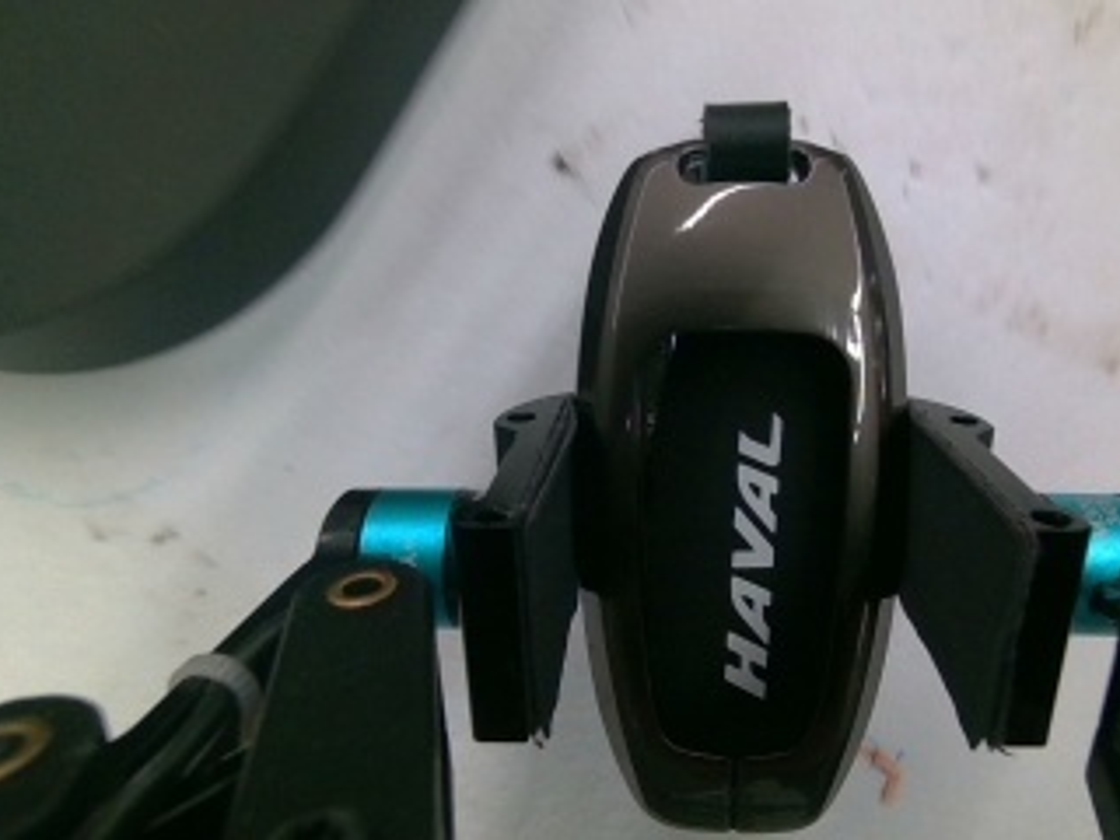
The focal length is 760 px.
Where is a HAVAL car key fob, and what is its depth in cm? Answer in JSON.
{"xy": [740, 355], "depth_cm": 8.1}
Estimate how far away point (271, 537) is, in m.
0.157
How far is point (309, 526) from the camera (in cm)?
15.7
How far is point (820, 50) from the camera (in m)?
0.166
